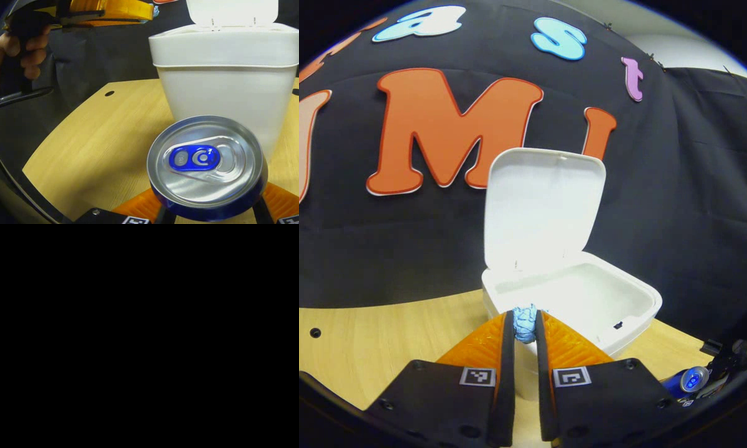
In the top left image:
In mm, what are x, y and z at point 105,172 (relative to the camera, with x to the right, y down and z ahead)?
(-142, 190, 438)

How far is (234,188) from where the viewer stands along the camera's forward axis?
2.82 inches

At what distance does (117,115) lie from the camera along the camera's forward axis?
0.630m

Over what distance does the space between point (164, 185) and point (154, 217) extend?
0.029 metres

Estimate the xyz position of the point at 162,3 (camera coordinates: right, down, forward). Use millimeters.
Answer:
(3, -396, 432)

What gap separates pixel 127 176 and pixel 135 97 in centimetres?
37.3

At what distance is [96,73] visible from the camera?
74.8 centimetres

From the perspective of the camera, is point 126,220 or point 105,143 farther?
point 105,143

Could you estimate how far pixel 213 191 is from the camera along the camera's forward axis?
76 millimetres

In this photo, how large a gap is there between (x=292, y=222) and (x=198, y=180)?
63 mm

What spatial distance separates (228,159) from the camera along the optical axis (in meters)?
0.083

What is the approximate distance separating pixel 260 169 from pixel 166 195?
5.8 cm

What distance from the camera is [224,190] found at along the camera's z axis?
74 mm

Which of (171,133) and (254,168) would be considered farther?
(171,133)

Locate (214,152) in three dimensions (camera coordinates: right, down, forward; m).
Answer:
(0.037, 0.027, 0.087)

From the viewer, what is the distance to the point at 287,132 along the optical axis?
294mm

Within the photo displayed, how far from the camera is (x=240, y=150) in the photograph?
83 mm

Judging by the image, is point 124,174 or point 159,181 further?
point 124,174

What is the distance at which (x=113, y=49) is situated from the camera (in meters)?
0.622

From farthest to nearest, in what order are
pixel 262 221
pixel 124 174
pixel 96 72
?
pixel 96 72
pixel 124 174
pixel 262 221

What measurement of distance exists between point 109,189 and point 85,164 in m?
0.149

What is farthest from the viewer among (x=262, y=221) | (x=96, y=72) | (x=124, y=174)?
(x=96, y=72)

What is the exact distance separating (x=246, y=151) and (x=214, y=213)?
0.153ft
